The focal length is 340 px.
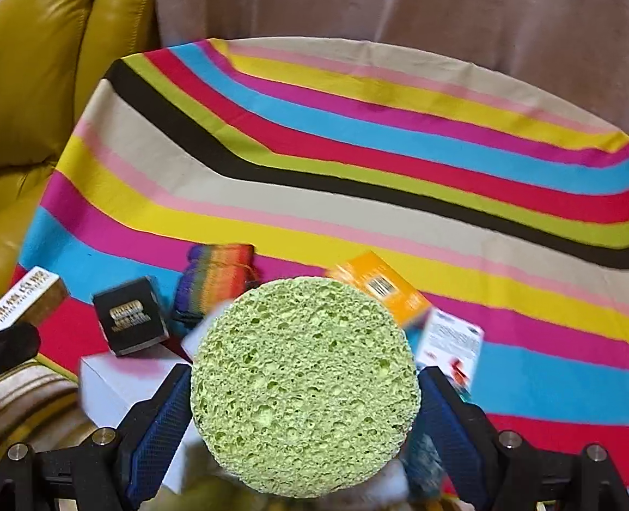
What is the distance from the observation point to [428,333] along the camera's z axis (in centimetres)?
20.9

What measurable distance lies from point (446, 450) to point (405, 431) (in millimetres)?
20

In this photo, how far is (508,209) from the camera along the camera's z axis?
409mm

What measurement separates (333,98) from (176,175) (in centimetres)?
30.6

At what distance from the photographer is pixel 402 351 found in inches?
4.04

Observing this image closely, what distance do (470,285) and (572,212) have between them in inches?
11.49

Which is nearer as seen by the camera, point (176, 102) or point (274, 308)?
point (274, 308)

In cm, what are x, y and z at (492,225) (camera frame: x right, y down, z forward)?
(22.1, -4.0, 37.5)

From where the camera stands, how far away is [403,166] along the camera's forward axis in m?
0.47

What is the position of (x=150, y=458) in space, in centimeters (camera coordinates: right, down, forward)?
(-4.2, 5.2, 6.7)

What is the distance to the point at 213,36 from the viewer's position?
529 mm

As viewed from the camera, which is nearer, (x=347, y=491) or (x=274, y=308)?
(x=274, y=308)

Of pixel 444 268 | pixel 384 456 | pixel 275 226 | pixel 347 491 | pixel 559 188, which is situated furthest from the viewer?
pixel 559 188

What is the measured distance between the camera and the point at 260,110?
0.51m

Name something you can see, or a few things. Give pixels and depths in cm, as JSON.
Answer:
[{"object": "orange box", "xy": [380, 285], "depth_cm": 25.2}, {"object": "black box", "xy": [130, 318], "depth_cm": 16.9}, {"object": "rainbow cloth roll", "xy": [217, 274], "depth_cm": 24.6}, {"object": "round green sponge", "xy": [306, 391], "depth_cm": 9.6}]

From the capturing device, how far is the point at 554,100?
461mm

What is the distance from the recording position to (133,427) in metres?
0.07

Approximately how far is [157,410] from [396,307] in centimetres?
18.9
